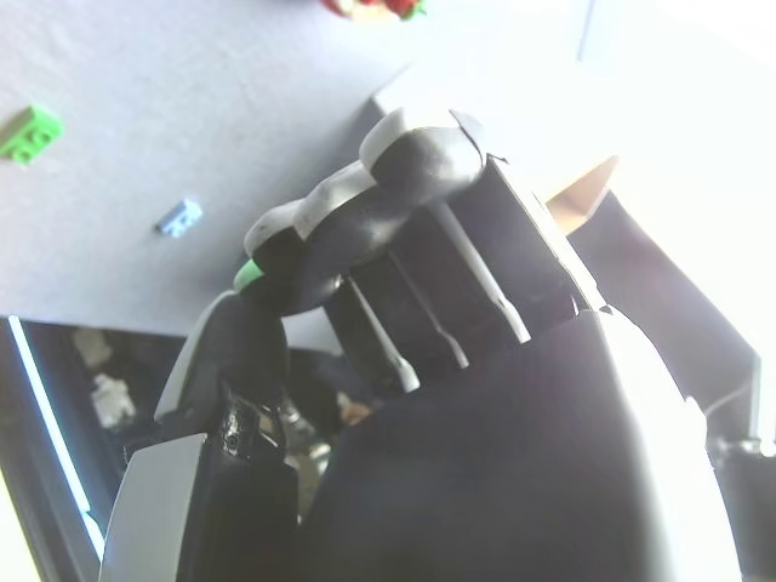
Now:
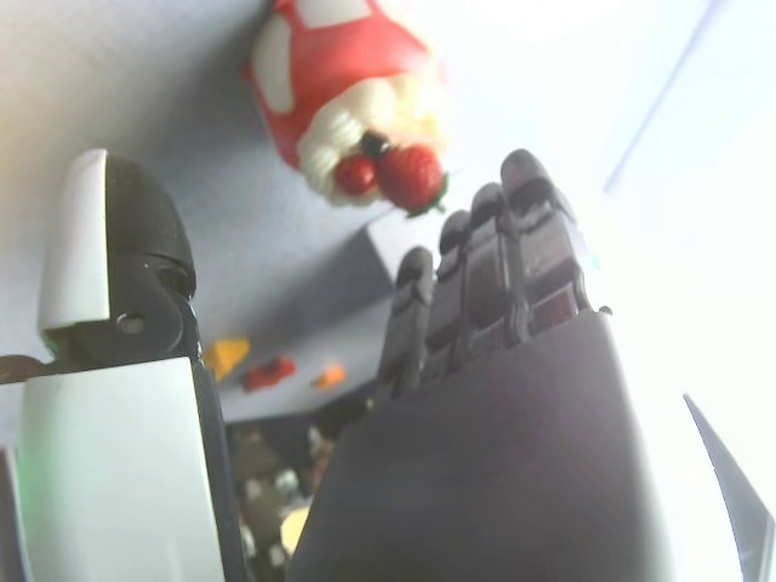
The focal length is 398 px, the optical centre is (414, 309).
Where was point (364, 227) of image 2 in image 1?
[371, 97]
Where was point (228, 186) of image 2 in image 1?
[274, 39]
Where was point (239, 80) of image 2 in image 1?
out of view
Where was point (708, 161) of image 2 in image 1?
[648, 28]
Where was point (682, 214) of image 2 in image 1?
[637, 85]
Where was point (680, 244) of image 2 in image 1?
[642, 115]
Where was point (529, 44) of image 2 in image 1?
out of view
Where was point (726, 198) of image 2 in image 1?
[669, 59]
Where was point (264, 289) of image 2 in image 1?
[298, 162]
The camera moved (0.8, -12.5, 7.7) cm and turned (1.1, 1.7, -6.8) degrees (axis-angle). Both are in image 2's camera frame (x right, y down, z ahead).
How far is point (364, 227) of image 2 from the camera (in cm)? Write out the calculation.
In image 1: (371, 97)
Lens distortion: small
With the camera's turn undone = (371, 97) rotated by (-1.1, -1.7, 6.8) degrees = (384, 102)
Shift in y = 102 - 227 = -125 px
Pixels from centre = 102 - 309 = -207 px
Depth = (focal length × move down - pixels from centre × move ahead) / shift = (398 × (-12.5) - (-207) × 7.7) / (-125) = (-4975 - (-1593.9)) / (-125) = -3381.1 / (-125) = 27.0 cm
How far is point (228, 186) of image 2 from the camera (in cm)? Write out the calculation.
In image 1: (274, 39)
Lens distortion: small
With the camera's turn undone = (274, 39) rotated by (-1.1, -1.7, 6.8) degrees = (295, 32)
Shift in y = 32 - 186 = -154 px
Pixels from centre = 32 - 309 = -277 px
Depth = (focal length × move down - pixels from centre × move ahead) / shift = (398 × (-12.5) - (-277) × 7.7) / (-154) = (-4975 - (-2132.9)) / (-154) = -2842.1 / (-154) = 18.5 cm
